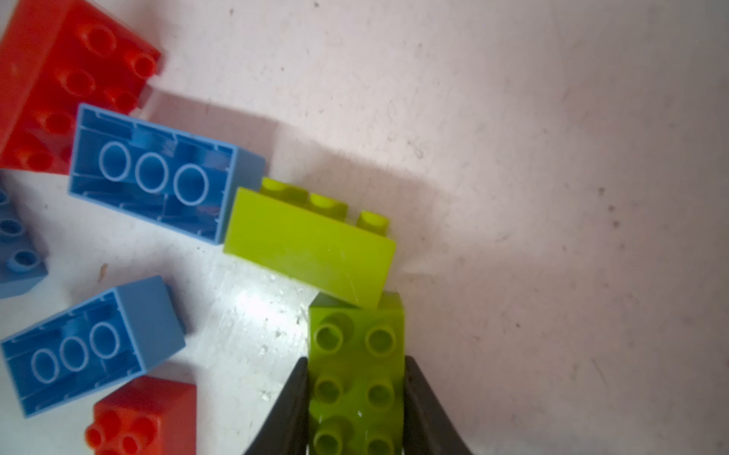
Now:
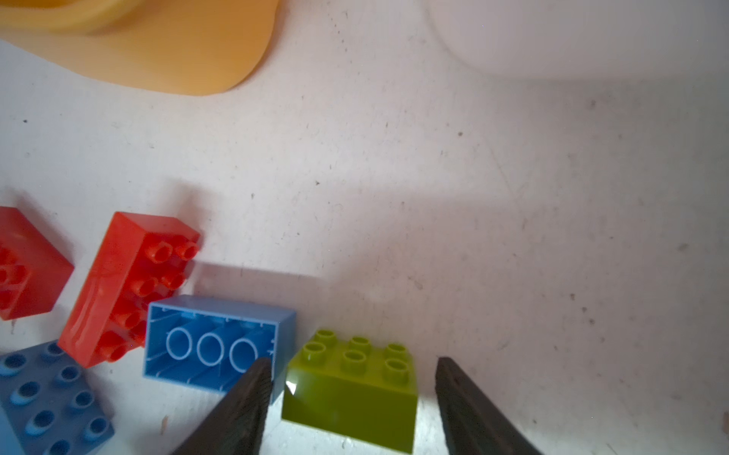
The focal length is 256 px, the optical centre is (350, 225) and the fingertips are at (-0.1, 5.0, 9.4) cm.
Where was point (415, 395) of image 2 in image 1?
[391, 246]
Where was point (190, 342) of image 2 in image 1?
[128, 161]
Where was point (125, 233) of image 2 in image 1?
[46, 2]
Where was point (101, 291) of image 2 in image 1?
[14, 69]
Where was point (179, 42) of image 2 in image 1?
out of view
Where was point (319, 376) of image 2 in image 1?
[272, 200]
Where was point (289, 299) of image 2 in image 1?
[260, 148]
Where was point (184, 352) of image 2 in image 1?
[120, 173]
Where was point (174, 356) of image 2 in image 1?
[108, 177]
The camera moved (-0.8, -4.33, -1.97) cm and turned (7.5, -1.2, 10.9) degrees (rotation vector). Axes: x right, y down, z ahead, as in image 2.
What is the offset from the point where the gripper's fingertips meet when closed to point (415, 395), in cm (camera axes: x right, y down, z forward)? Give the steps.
In image 1: (391, 246)
Lens distortion: small
With the camera's turn undone = (391, 246) rotated by (-7.5, 1.2, -10.9) degrees = (404, 271)
Disparity in y = 271 - 395 = -124 px
Pixels from centre = 271 - 225 = 46 px
Depth = (focal length * move down - pixels from centre * move ahead) / disparity = (256 * (-4.33) - 46 * (-1.97)) / (-124) = (-1108.48 - (-90.62)) / (-124) = -1017.86 / (-124) = 8.2 cm
Right of the camera: about 2.1 cm
Down from the camera: about 5.1 cm
Offset = (right, down, depth) - fingertips = (2.1, 5.1, 8.2) - (-0.1, 5.0, 9.4) = (2.2, 0.1, -1.2) cm
If I closed now, would that point be between the fingertips? maybe
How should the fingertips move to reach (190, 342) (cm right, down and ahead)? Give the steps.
In image 1: (128, 161)
Lens distortion: small, but non-square pixels can throw off triangulation
Estimated depth: about 11.5 cm
Right of the camera: about -7.2 cm
Down from the camera: about 4.9 cm
Offset = (right, down, depth) - fingertips = (-7.2, 4.9, 11.5) - (-0.1, 5.0, 9.4) = (-7.1, -0.1, 2.1) cm
If I closed now, would that point be between the fingertips? no
